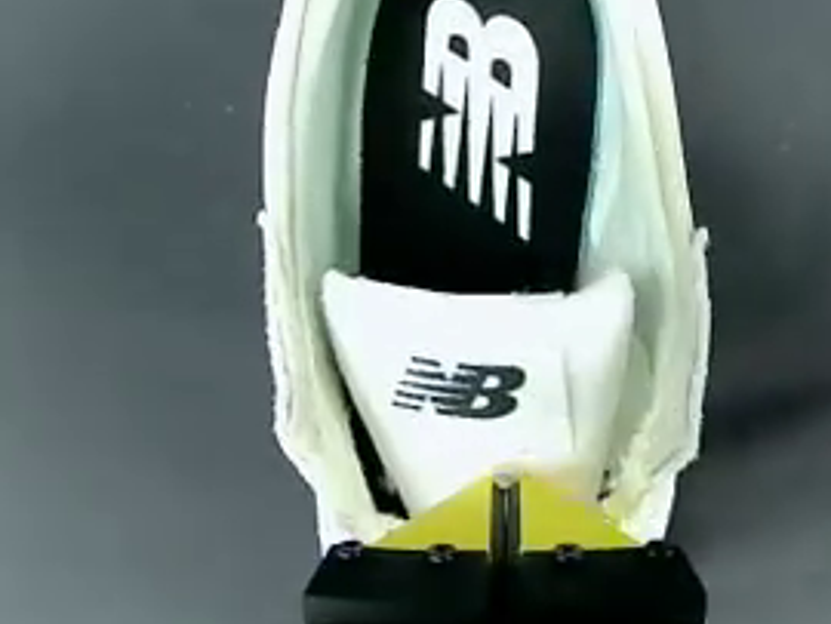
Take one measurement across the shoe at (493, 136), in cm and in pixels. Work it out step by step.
Physical size ≈ 7.7 cm
Opposite edges: (267, 143), (679, 131)
Apparent size = √((679 - 267)² + (143 - 131)²) = 412 px
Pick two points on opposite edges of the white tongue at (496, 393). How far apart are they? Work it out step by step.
Physical size ≈ 4.8 cm
Opposite edges: (352, 393), (620, 393)
Apparent size = 620 - 352 = 268 px
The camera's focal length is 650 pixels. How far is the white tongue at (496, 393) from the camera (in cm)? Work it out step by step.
Distance from the camera = focal length · physical size / apparent size = 650 · 4.8 / 268 = 11.6 cm
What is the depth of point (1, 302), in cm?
21.0
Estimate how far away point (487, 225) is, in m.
0.16
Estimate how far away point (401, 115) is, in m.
0.16
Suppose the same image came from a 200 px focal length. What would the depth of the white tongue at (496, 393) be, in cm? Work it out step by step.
Distance from the camera = focal length · physical size / apparent size = 200 · 4.8 / 268 = 3.6 cm
